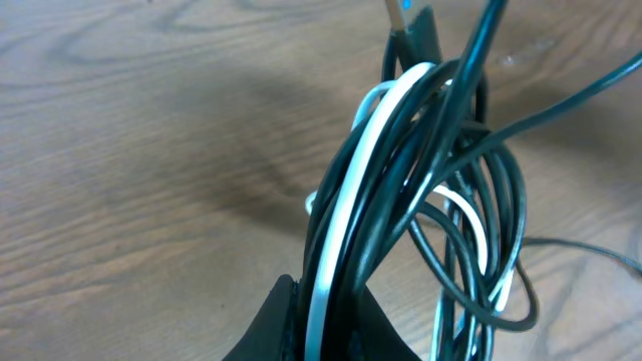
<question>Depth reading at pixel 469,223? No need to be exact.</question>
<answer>5 in</answer>
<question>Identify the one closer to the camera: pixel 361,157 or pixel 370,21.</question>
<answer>pixel 361,157</answer>
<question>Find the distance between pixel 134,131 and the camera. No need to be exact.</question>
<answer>12 in</answer>
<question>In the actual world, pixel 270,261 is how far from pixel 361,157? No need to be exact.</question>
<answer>9 in</answer>
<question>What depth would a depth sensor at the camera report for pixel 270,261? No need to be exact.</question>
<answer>11 in</answer>
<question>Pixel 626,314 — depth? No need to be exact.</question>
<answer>12 in</answer>
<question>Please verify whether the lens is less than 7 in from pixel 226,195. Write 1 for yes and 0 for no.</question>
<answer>0</answer>
